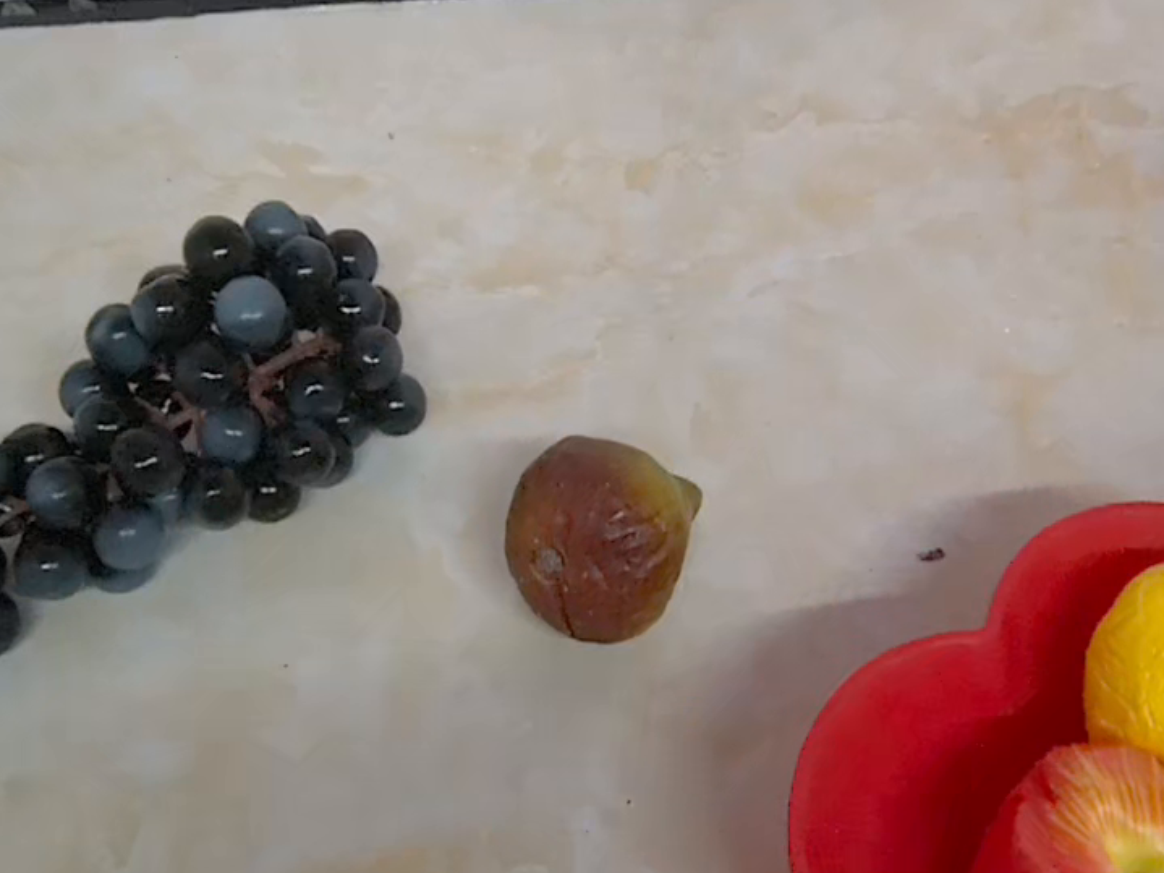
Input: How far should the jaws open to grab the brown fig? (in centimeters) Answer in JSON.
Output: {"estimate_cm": 4.7}
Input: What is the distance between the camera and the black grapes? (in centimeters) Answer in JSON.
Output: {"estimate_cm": 27.9}
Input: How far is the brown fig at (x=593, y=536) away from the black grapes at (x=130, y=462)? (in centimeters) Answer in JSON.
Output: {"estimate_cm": 12.1}
